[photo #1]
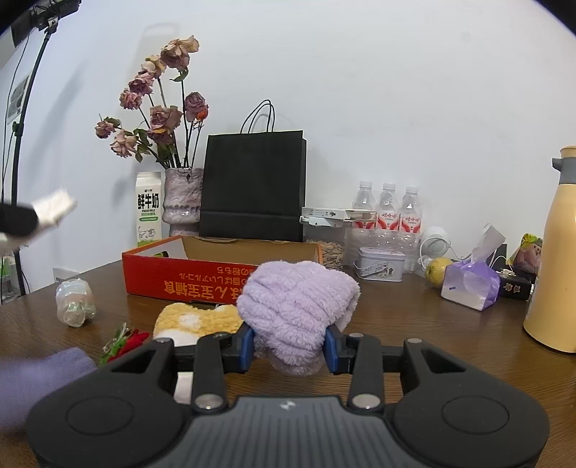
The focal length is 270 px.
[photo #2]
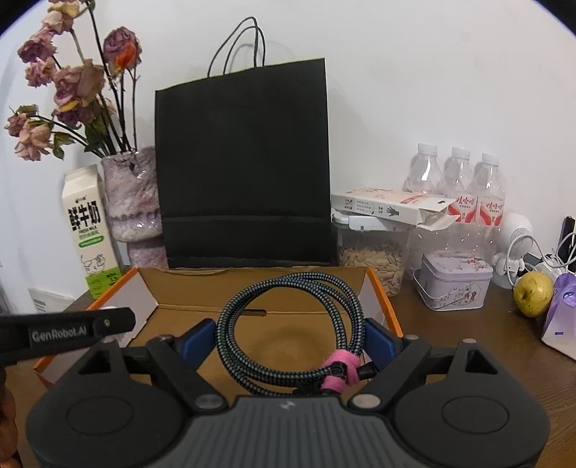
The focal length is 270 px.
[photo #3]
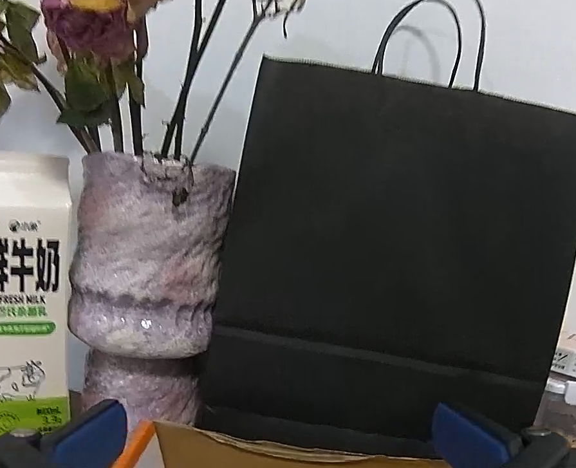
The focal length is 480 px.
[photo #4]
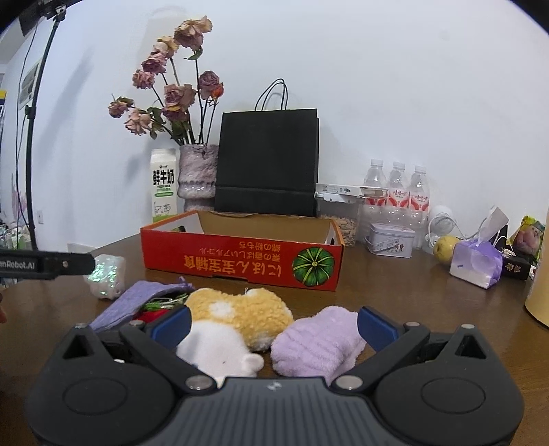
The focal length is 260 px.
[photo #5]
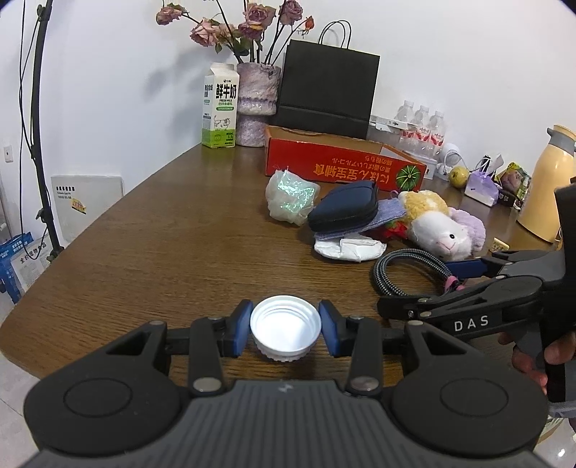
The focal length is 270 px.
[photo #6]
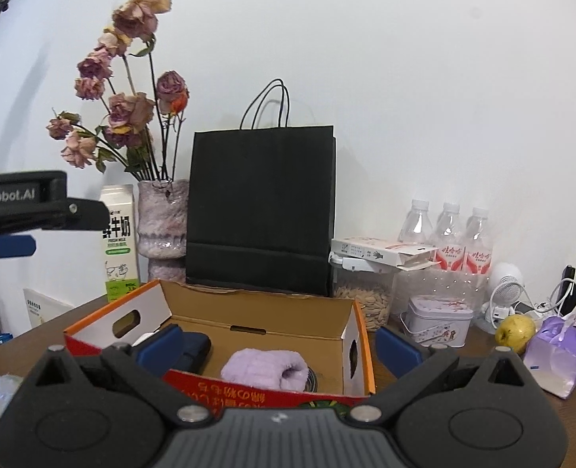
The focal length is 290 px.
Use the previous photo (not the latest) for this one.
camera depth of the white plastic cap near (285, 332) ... 14.2 centimeters.
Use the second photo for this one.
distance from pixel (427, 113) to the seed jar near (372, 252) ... 25.9 centimeters.
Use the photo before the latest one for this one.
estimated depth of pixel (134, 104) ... 74.1 centimeters.
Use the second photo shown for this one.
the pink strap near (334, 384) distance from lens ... 10.7 centimeters.
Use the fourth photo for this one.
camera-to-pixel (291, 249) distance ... 35.9 centimeters.
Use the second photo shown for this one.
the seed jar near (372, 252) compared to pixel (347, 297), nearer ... Pixel (347, 297).
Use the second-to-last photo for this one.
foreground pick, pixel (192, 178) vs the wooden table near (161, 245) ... The wooden table near (161, 245).
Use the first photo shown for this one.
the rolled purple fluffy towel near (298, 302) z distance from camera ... 12.8 centimeters.
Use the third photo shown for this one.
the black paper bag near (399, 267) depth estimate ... 33.1 centimeters.
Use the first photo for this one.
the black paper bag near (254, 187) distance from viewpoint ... 62.1 centimeters.
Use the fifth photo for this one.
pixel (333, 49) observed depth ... 59.5 centimeters.
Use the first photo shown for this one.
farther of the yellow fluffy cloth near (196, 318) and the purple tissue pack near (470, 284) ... The purple tissue pack.
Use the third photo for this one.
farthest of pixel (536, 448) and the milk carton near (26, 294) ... The milk carton near (26, 294).
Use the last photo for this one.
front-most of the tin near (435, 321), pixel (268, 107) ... The tin near (435, 321).
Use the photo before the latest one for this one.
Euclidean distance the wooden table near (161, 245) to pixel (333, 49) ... 68.0 centimeters.
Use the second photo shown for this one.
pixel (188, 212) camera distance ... 37.1 centimeters.
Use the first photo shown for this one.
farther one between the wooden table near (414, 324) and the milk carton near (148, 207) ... The milk carton.
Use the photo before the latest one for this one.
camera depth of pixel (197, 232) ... 28.3 centimeters.
